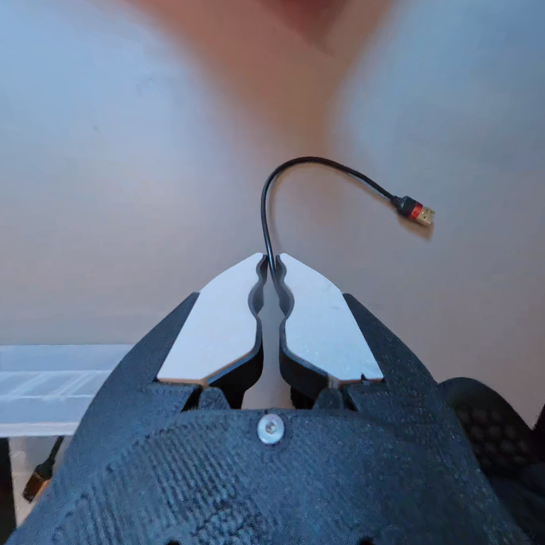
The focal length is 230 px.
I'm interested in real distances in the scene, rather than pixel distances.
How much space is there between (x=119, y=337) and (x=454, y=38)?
1.156 ft

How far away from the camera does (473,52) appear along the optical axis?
0.587 feet

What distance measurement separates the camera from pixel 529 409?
0.222 metres

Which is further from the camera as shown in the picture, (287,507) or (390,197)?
(390,197)

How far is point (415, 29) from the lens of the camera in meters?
0.173

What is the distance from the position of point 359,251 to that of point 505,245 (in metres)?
0.132

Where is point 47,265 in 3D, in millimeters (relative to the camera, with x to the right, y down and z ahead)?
(-170, -5, 172)

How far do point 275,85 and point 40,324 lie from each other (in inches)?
10.07

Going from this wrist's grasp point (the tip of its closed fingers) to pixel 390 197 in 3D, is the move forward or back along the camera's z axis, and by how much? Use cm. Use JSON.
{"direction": "forward", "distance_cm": 4.0}

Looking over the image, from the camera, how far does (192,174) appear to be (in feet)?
0.569

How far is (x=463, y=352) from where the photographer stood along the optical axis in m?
0.209

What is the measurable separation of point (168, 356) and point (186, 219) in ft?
0.430

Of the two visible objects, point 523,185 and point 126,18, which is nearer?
point 126,18

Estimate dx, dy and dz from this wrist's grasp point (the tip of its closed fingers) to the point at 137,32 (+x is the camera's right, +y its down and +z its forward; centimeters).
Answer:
(-9.4, -15.8, 1.5)

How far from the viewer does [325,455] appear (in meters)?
0.046

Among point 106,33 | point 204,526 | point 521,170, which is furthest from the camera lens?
point 521,170

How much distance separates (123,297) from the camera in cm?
18.0

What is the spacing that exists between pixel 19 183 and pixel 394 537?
0.261 metres

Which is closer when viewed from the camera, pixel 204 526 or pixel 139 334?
pixel 204 526

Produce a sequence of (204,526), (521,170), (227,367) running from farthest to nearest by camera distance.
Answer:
(521,170) → (227,367) → (204,526)

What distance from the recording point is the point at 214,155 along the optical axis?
6.81 inches

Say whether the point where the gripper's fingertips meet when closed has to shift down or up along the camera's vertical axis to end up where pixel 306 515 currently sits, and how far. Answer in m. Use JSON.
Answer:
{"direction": "down", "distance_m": 0.050}

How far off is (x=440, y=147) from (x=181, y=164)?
0.207 metres

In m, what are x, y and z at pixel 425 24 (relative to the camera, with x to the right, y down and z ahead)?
(0.116, -0.188, 0.174)

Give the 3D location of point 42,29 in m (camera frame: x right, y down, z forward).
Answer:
(-0.155, -0.164, 0.154)

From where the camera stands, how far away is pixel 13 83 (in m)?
0.156

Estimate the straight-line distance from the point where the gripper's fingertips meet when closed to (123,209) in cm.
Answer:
12.1
